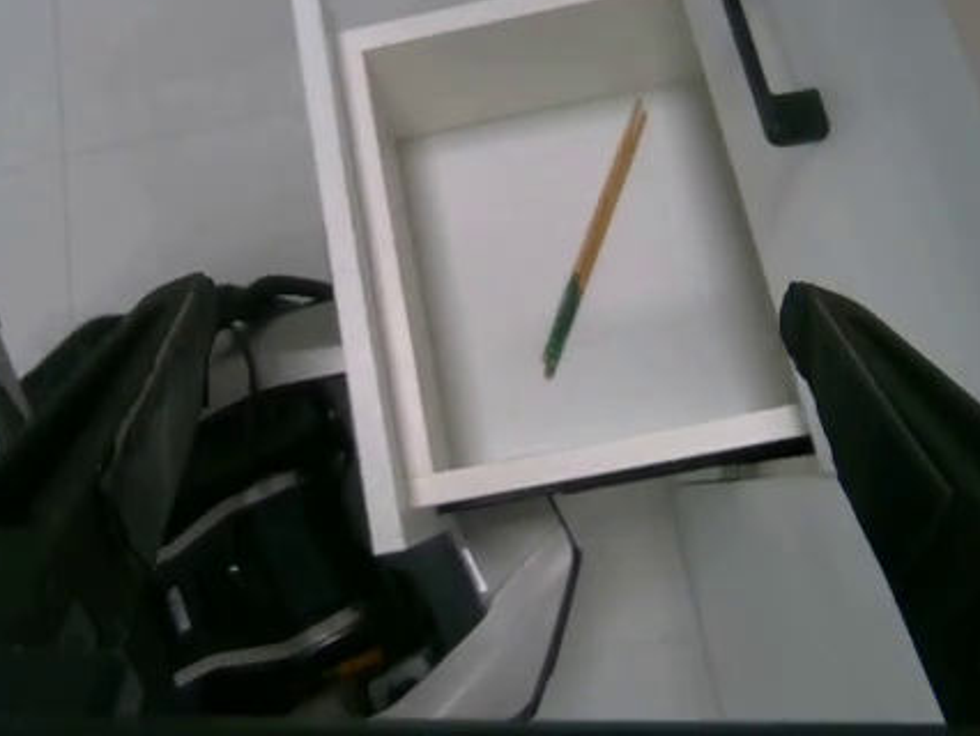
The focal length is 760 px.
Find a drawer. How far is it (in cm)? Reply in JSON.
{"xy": [468, 100], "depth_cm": 59.3}
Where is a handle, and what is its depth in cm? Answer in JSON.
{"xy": [790, 111], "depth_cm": 30.5}
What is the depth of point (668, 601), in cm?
91.0
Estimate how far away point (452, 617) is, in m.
0.712
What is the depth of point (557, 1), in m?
0.500
